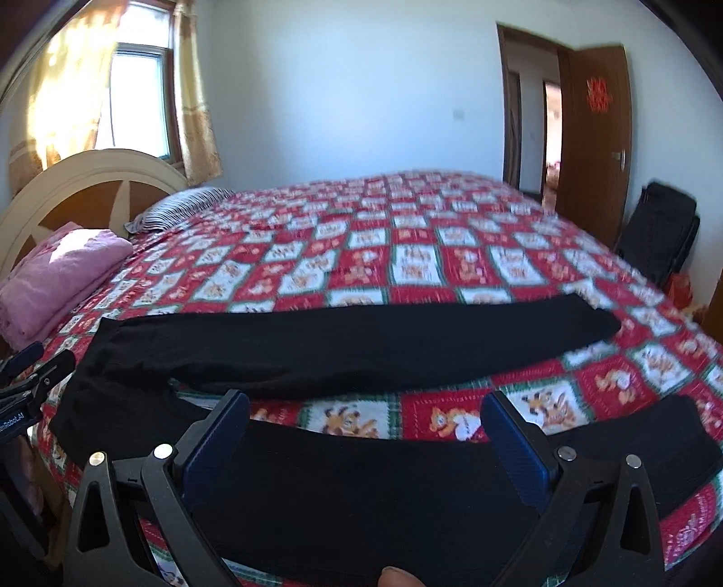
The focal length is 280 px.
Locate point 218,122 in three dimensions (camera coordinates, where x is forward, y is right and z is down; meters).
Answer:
(1.803, -1.323, -1.687)

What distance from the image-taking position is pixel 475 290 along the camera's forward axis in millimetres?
412

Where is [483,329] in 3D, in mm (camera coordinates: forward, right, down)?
(335, 152, 25)

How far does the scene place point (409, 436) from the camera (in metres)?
0.23

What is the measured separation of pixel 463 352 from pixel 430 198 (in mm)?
727

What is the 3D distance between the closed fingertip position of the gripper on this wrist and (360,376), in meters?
0.16

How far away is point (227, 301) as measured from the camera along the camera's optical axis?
0.44m

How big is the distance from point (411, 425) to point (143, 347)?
410 mm

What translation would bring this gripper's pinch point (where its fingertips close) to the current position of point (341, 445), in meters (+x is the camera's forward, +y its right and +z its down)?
(0.094, -0.023, 0.083)

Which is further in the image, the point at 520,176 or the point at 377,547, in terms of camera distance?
the point at 520,176

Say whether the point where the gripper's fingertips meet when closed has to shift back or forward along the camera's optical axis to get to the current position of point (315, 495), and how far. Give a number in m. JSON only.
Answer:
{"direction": "forward", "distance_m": 0.058}

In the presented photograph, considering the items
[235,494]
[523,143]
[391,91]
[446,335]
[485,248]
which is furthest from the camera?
[523,143]

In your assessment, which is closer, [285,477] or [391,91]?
[285,477]

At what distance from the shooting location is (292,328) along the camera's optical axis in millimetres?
364

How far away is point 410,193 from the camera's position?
0.96 meters

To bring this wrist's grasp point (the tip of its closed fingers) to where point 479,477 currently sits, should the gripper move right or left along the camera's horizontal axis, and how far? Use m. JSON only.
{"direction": "right", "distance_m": 0.092}

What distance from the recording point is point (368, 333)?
345 millimetres

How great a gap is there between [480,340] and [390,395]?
0.14m

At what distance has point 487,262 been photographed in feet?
1.60

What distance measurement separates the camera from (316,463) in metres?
0.21

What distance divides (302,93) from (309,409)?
2.44 m

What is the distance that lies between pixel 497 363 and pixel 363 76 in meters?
2.39

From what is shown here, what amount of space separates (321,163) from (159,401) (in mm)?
2313

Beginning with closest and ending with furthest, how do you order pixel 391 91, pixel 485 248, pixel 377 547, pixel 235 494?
pixel 377 547
pixel 235 494
pixel 485 248
pixel 391 91

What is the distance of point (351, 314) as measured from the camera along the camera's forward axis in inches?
14.88

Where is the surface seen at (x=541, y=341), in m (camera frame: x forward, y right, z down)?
(0.302, 0.224, 0.039)

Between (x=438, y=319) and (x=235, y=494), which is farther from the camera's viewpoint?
(x=438, y=319)
